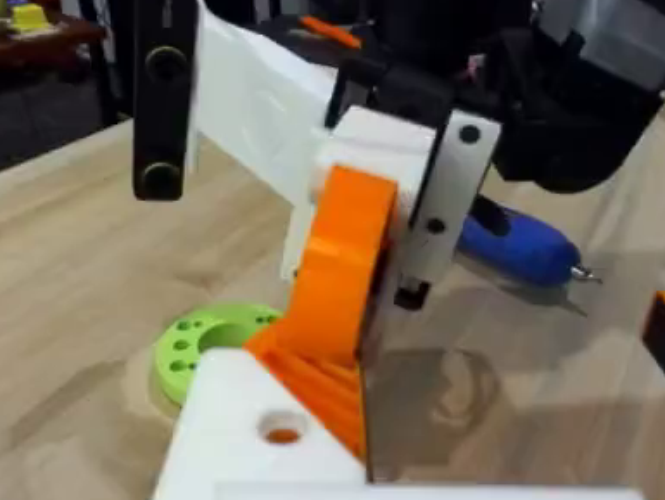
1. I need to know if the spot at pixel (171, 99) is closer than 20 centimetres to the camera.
No.
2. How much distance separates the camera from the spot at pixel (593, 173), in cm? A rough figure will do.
30 centimetres.
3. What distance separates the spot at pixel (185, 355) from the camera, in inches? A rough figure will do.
15 inches.
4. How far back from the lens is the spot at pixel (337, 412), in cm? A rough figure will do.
11 centimetres.
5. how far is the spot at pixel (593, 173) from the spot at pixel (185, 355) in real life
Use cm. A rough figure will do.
25 centimetres.
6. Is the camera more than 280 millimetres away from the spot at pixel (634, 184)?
Yes.
